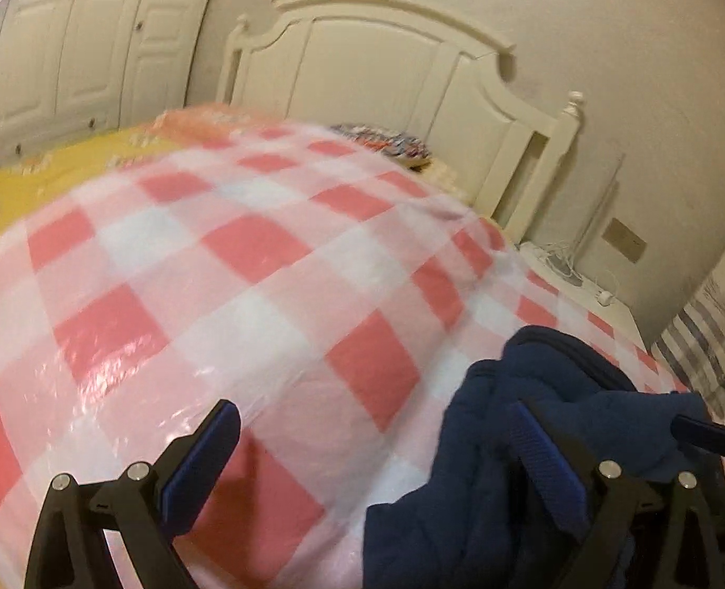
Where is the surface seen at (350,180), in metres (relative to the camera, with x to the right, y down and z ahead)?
(-0.013, -0.118, 0.324)

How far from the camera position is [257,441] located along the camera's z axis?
124 millimetres

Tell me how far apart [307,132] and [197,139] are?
25.96 inches

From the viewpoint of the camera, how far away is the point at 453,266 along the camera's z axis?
0.991 feet

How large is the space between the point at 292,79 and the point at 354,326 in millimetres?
1273

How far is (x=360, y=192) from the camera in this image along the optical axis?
1.008 ft

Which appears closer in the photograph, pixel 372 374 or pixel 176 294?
pixel 176 294

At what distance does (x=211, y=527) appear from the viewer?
9.2 centimetres

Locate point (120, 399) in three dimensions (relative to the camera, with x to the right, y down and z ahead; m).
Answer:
(-0.106, 0.044, 0.107)

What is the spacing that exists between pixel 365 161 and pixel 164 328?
1.071 feet

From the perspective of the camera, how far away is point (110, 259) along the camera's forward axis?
0.504ft

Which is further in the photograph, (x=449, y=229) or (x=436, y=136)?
(x=436, y=136)

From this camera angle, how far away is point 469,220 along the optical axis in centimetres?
38.9

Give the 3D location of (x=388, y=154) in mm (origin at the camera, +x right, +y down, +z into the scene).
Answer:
(64, -353, 767)

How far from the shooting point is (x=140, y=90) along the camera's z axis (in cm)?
109.1

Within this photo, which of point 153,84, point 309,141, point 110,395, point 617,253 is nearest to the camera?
point 110,395

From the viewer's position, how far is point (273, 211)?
9.52 inches

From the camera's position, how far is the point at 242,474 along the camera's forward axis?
112mm

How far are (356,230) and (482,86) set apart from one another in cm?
92.0

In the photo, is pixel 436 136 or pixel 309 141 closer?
pixel 309 141

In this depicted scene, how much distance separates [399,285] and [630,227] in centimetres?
108.0

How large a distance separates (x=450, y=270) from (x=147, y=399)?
262 mm

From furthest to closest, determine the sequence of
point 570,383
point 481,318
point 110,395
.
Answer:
point 481,318
point 570,383
point 110,395
